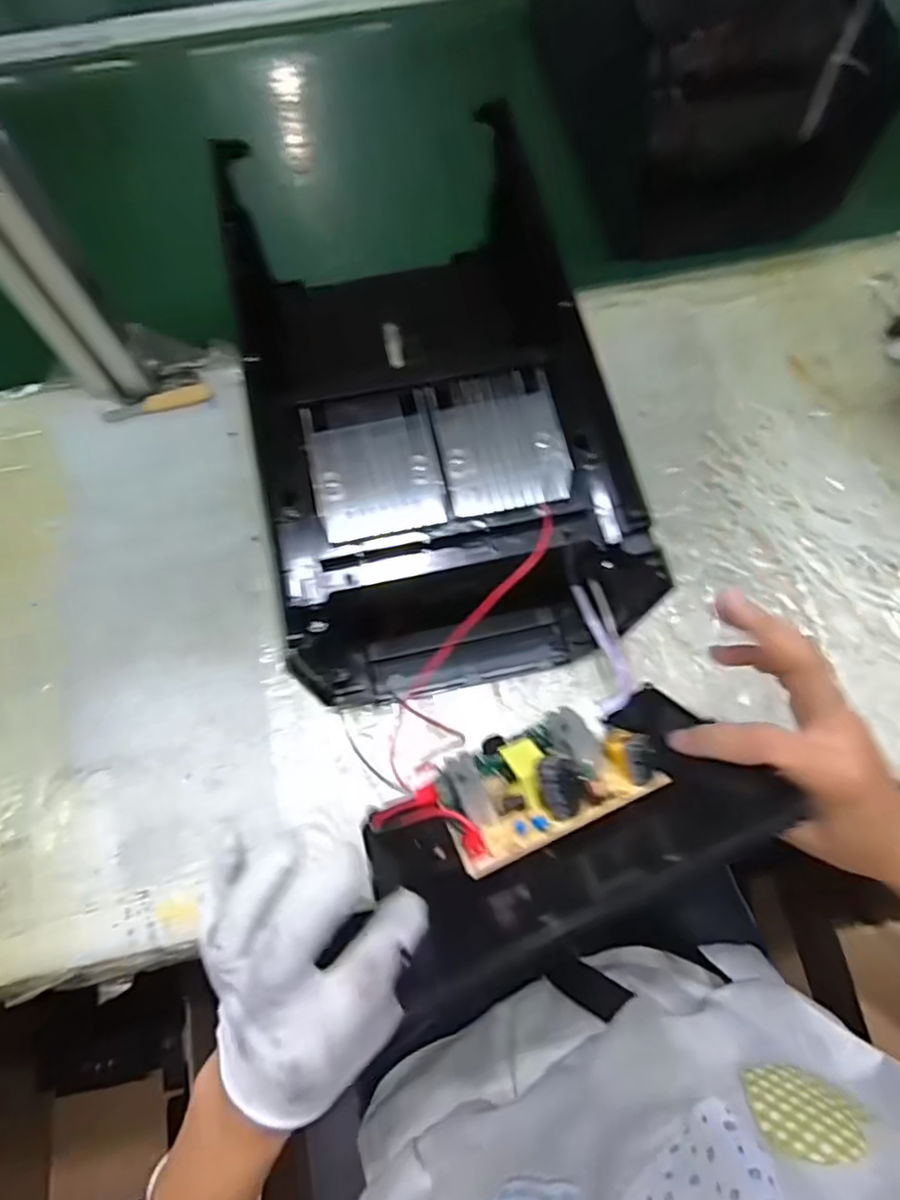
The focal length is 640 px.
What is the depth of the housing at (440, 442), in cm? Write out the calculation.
Edge pixels: (485, 104), (573, 663)
True size ≈ 36.1 cm
Size in pixels = √((573 - 485)² + (663 - 104)²) = 566 px
Depth = focal length · true size / size in pixels = 640 · 36.1 / 566 = 40.8 cm
